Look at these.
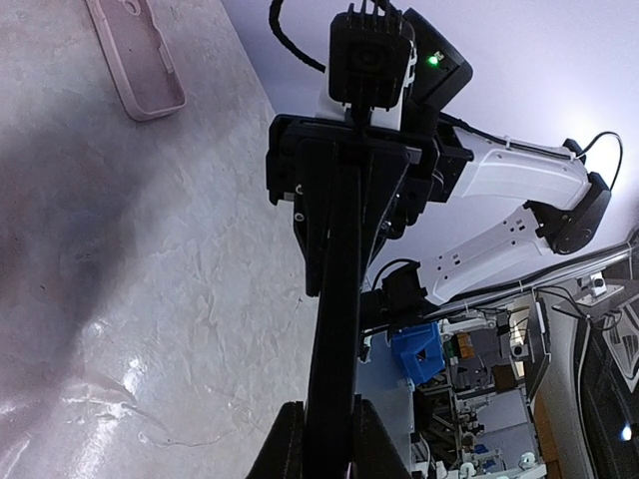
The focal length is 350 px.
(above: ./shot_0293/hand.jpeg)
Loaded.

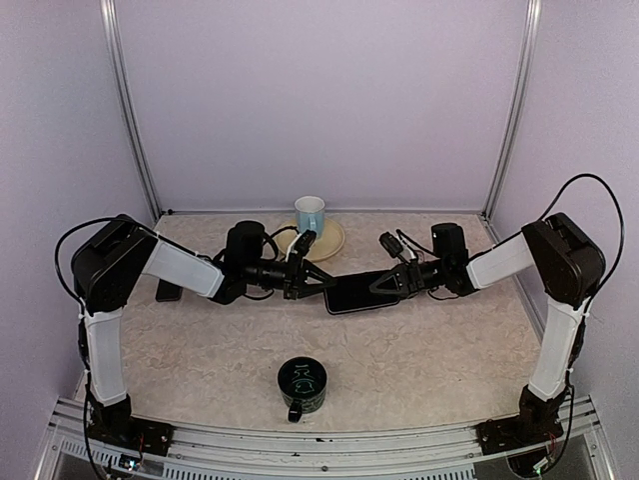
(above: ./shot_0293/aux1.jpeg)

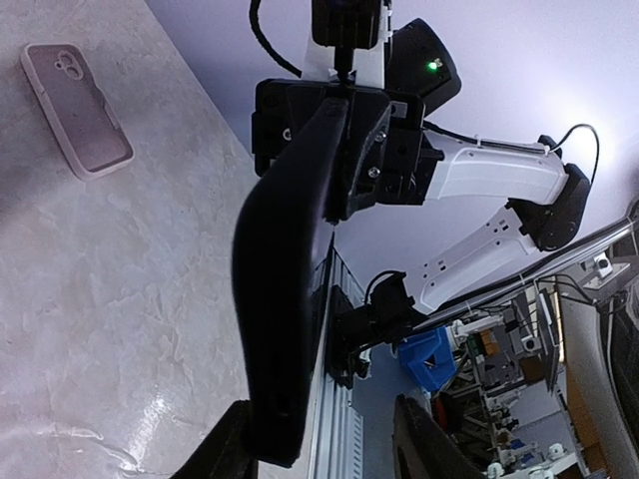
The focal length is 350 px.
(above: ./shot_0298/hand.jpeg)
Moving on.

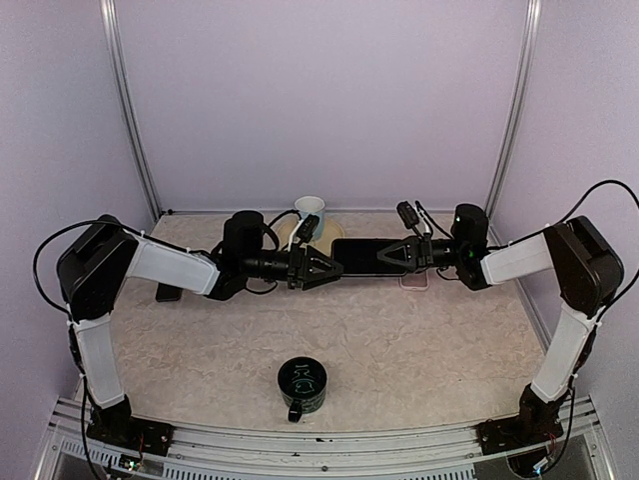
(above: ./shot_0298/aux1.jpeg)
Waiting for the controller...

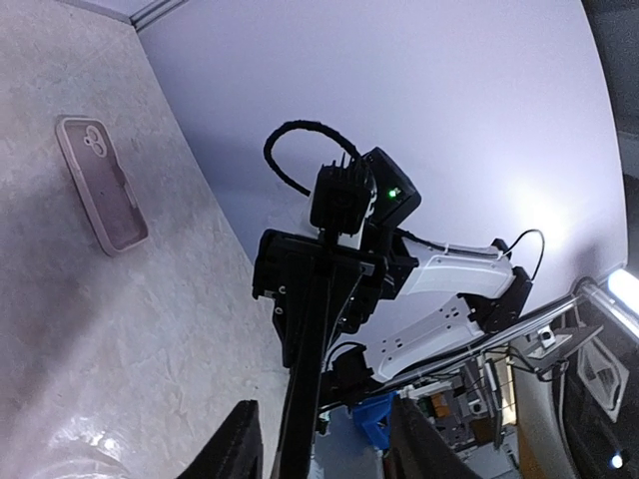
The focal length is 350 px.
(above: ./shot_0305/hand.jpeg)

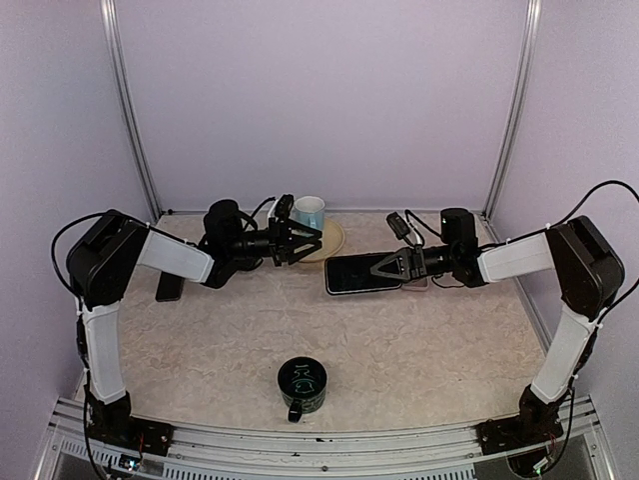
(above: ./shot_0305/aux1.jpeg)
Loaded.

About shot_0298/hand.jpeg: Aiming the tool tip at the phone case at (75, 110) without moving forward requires 224mm to the left and 83mm up.
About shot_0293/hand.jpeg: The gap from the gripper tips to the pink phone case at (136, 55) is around 297mm.
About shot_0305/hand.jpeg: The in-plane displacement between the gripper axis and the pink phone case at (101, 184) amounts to 226mm to the left and 2mm up.
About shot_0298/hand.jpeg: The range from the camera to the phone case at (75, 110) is 253mm.
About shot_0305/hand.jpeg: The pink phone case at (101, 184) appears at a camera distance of 313mm.
